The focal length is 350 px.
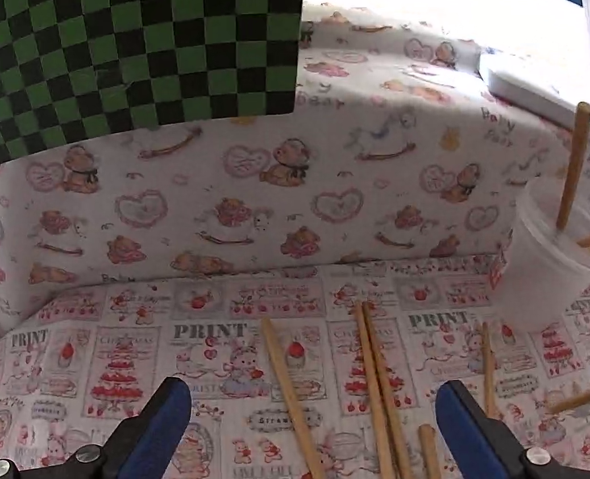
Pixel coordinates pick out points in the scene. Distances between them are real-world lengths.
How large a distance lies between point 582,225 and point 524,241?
8.2 centimetres

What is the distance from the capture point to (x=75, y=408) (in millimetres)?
185

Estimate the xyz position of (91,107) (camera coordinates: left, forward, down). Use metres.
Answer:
(0.098, 0.141, -0.068)

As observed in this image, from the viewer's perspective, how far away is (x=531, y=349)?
23.1 cm

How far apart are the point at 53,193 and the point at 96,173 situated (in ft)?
0.12

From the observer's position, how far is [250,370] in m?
0.22

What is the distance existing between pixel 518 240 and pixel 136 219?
0.894ft

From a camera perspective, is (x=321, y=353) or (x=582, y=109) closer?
(x=582, y=109)

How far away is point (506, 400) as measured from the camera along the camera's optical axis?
199mm

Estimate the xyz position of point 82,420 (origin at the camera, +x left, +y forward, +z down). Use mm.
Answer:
(146, 179, 115)

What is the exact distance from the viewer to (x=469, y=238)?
0.29 meters

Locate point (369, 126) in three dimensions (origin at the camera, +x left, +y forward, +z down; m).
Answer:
(-0.044, 0.201, -0.069)

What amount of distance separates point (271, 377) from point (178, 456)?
0.264 ft

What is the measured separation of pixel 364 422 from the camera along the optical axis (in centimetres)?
19.3

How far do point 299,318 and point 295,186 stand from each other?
95 millimetres

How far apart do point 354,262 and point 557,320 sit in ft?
0.67

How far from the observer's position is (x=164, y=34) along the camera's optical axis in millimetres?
125

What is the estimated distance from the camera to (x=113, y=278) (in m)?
0.25

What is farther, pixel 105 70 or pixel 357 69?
pixel 357 69

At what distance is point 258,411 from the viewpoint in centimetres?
19.7

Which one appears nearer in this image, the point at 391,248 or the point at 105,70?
the point at 105,70

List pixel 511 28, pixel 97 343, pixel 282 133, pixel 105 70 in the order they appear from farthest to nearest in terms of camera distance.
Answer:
pixel 511 28 → pixel 97 343 → pixel 282 133 → pixel 105 70

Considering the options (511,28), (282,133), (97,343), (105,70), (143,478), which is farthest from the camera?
(511,28)
